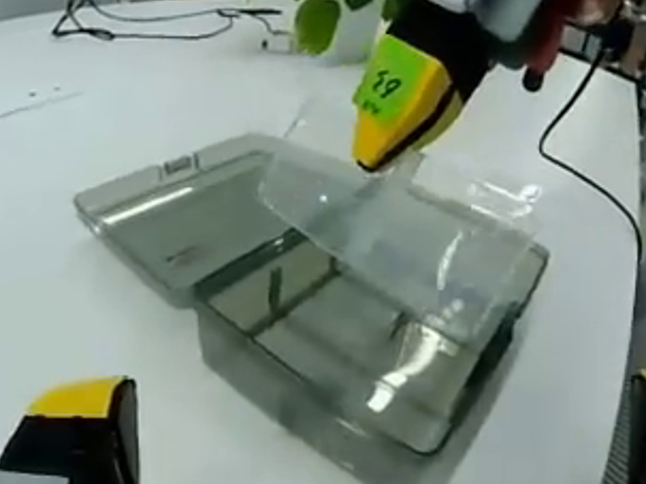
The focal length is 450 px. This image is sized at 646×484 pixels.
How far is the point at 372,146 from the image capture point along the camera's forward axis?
0.158 meters

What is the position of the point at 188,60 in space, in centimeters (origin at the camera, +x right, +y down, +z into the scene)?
(-19.7, -25.0, 58.2)

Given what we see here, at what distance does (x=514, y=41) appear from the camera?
138 millimetres

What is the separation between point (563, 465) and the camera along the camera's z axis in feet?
0.564

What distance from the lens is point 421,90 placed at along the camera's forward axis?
0.141m

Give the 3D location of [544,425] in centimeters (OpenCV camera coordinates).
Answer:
(10.6, 9.5, 19.2)

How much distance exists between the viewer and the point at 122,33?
0.681 m

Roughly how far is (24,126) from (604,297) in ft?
1.723

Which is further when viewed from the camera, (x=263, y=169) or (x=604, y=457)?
(x=263, y=169)

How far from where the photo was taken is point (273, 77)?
0.566m

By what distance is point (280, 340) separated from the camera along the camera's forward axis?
221mm

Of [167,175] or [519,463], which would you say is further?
[167,175]

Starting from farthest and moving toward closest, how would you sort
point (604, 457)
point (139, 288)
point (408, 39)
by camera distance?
point (139, 288) > point (604, 457) > point (408, 39)

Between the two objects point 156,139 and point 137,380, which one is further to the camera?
point 156,139

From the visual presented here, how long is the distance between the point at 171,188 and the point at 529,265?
218 millimetres

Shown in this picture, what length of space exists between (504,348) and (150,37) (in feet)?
2.405

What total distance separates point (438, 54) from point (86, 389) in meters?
0.144

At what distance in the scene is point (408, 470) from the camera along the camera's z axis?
0.171 meters

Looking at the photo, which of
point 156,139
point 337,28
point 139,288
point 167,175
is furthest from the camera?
point 337,28

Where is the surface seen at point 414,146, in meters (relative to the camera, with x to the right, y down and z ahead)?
(0.035, -0.036, 0.165)

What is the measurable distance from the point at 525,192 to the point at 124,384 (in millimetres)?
394

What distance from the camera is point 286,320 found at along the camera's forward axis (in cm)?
23.2

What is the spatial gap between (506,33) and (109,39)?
27.93 inches
